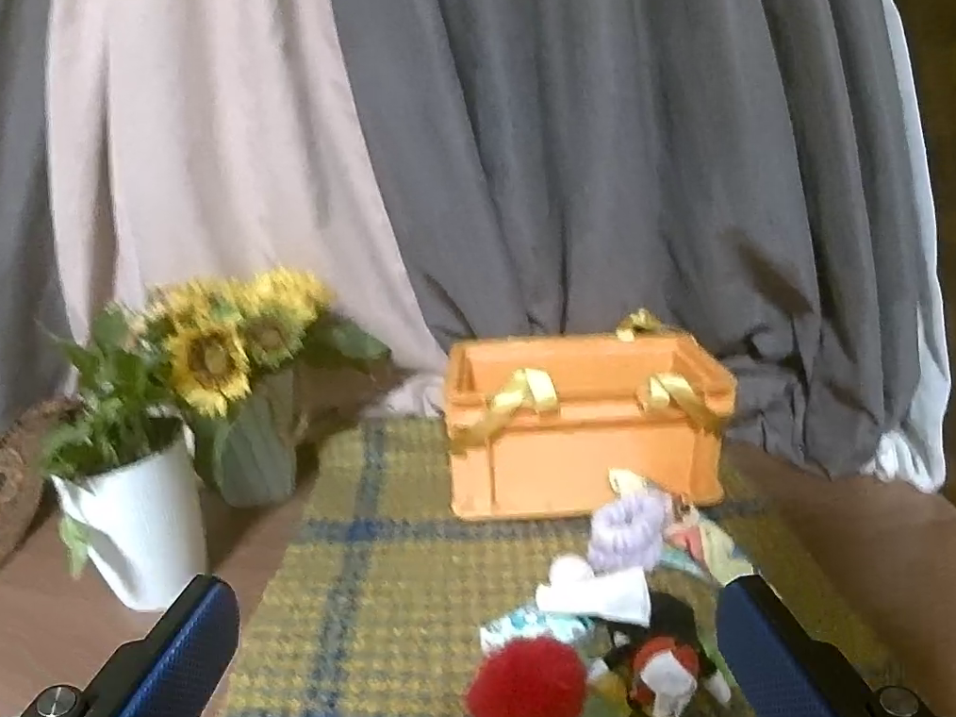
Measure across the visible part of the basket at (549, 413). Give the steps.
Real size ≈ 28.1 cm
Edge pixels: (448, 429), (735, 405)
Size in the image = √((735 − 448)² + (429 − 405)²) = 288 px
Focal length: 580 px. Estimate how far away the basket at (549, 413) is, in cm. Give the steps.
Distance = focal length × real size ÷ size in the image = 580 × 28.1 ÷ 288 = 56.6 cm
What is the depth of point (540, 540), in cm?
55.2
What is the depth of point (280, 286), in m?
0.618
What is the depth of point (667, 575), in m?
0.483
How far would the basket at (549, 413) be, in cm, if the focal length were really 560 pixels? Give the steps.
Distance = focal length × real size ÷ size in the image = 560 × 28.1 ÷ 288 = 54.6 cm
